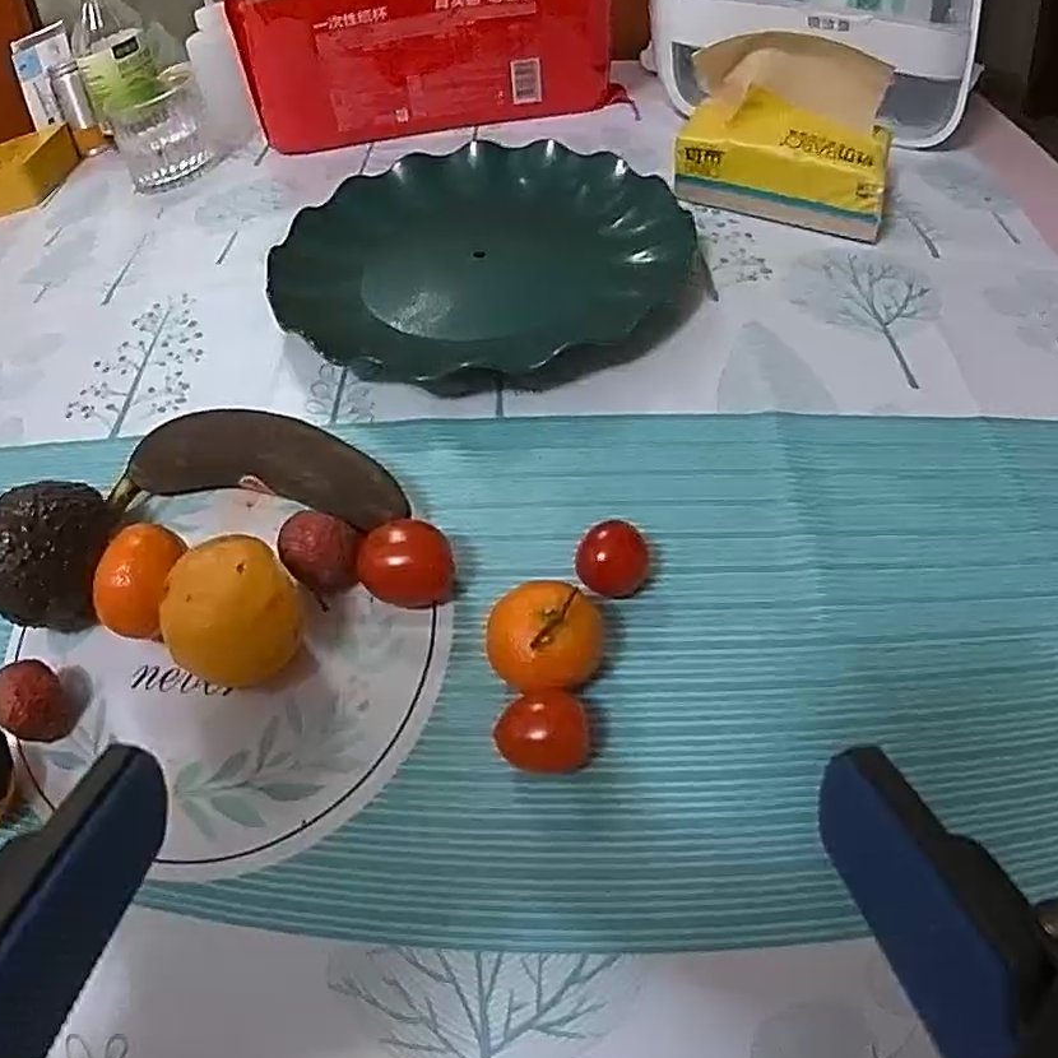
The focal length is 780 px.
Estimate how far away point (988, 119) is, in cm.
56.1
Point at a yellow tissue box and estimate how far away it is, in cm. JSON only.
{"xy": [4, 179], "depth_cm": 59.3}
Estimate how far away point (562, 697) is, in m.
0.247
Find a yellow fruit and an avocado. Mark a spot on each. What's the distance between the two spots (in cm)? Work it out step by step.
Yellow fruit: at (231, 599), depth ≈ 25.5 cm
Avocado: at (40, 541), depth ≈ 27.7 cm
Difference across the image ≈ 9.5 cm
Depth difference = 27.7 - 25.5 = 2.2 cm
Total distance = √(difference across the image² + depth difference²) = √(9.5² + 2.2²) = 9.8 cm
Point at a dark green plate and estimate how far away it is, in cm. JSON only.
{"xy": [486, 254], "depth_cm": 43.3}
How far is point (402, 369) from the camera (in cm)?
35.7
